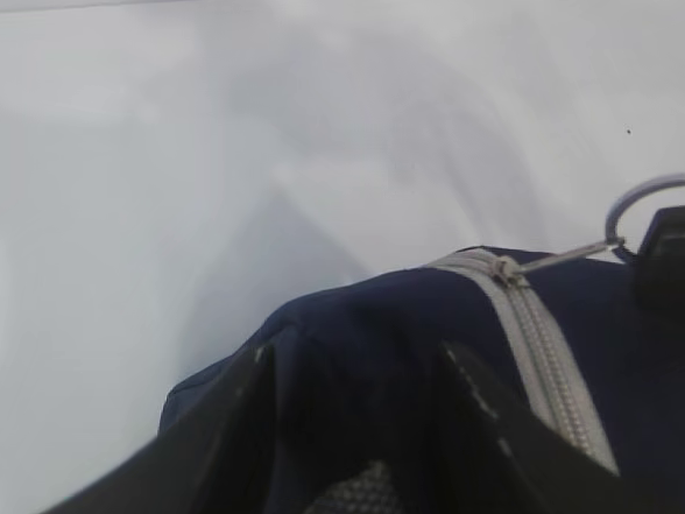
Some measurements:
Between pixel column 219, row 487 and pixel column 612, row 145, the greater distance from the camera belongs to pixel column 612, row 145.
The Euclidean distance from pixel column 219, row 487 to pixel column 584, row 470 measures 1.8 inches.
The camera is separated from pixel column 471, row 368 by 4.1 inches.
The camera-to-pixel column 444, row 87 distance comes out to 18.1 inches.
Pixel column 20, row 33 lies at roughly 14.4 inches from the camera.
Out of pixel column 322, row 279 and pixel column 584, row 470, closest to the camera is pixel column 584, row 470.
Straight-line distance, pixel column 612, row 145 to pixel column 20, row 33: 18.1 inches.
